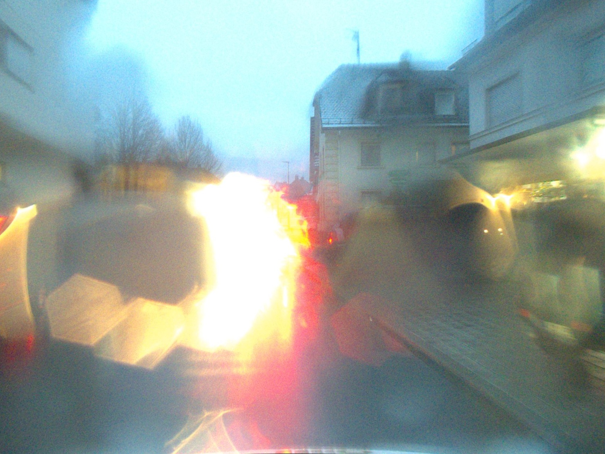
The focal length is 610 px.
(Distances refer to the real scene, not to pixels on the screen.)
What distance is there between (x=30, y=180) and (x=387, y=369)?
54.8ft

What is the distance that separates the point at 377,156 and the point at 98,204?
15.3 meters

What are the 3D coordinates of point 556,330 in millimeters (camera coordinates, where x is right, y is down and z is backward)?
(2586, 1001, -6270)

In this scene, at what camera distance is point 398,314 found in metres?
10.2

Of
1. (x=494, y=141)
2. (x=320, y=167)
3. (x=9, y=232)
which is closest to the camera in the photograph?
(x=9, y=232)

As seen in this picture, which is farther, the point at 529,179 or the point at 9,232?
the point at 529,179

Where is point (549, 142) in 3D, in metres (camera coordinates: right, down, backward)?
(7.12, -2.32, -17.71)

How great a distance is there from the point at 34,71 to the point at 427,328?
47.6ft

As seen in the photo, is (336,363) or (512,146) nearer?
(336,363)

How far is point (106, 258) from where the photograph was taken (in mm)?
29001

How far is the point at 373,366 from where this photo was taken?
6.67 metres

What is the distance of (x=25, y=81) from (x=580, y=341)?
53.1 ft

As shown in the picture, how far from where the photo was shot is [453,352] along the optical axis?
734 cm

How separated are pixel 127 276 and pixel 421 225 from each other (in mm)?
18601

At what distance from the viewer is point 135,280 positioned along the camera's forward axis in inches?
1155

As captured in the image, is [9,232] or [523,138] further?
[523,138]

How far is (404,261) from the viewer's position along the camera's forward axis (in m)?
14.8

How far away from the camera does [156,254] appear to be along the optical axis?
29.8 m

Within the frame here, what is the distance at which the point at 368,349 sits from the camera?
303 inches

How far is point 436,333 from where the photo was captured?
8.61 meters

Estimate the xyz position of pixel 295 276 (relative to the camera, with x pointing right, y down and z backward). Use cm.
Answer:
(-25, 165, -2125)

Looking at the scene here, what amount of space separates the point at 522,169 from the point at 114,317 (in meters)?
19.7

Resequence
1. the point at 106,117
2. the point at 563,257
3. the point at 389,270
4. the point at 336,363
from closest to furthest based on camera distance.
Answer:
1. the point at 563,257
2. the point at 336,363
3. the point at 389,270
4. the point at 106,117
